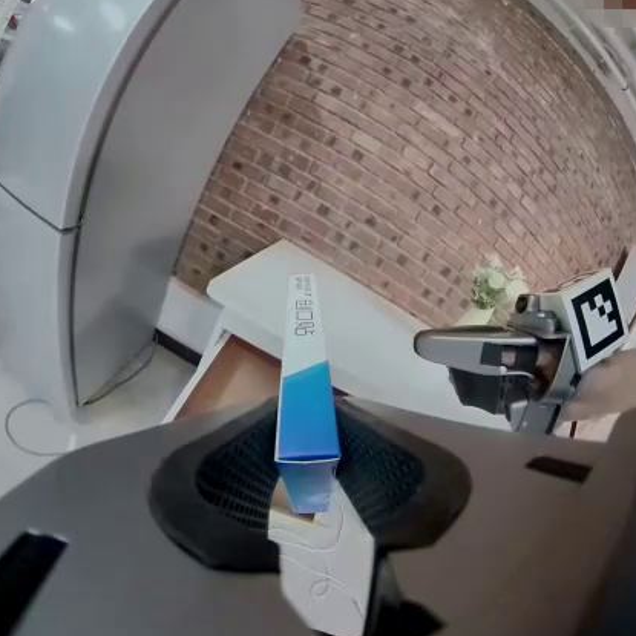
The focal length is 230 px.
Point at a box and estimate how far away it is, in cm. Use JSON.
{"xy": [305, 455], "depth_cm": 7.6}
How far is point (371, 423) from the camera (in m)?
0.077
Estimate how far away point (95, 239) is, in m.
0.401
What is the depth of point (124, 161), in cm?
37.0
